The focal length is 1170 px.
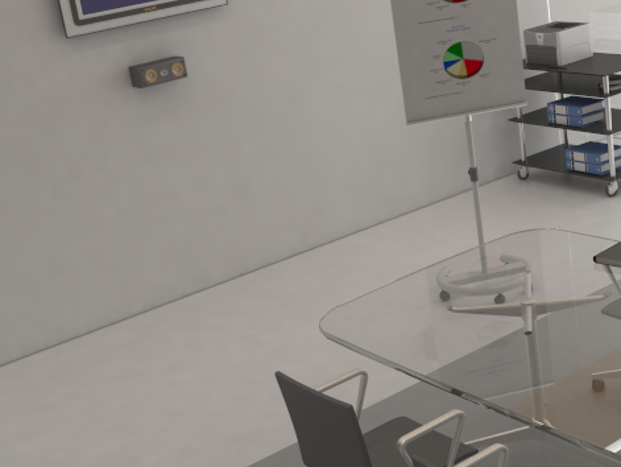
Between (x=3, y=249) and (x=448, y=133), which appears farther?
(x=448, y=133)

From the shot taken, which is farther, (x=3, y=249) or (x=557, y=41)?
(x=557, y=41)

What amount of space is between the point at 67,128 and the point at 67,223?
0.53 meters

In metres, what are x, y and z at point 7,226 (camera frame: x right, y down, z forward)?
(-1.62, -0.04, 6.51)

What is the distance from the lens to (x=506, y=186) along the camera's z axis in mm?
8335

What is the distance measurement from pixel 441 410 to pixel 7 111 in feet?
9.37

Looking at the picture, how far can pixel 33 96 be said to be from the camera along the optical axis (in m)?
6.46

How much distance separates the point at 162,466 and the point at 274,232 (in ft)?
8.32

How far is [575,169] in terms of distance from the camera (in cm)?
795

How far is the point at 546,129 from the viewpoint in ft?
28.7

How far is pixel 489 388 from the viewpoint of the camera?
379cm

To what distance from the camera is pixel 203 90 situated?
277 inches

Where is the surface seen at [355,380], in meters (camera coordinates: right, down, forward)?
(0.22, 0.71, 5.70)

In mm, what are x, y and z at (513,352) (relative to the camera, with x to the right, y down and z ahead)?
(703, 414, 4012)

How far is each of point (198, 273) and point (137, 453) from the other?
2004 millimetres

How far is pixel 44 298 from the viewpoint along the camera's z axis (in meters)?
6.70

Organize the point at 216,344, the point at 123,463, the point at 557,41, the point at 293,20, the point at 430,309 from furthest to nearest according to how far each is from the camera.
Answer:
the point at 557,41 > the point at 293,20 > the point at 216,344 > the point at 123,463 > the point at 430,309

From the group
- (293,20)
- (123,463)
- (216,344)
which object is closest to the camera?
(123,463)

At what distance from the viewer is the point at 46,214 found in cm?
662

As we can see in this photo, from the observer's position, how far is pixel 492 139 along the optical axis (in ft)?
27.7

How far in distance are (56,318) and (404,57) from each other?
2461 mm

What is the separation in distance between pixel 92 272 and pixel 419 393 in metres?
2.29

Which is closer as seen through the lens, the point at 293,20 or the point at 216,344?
the point at 216,344
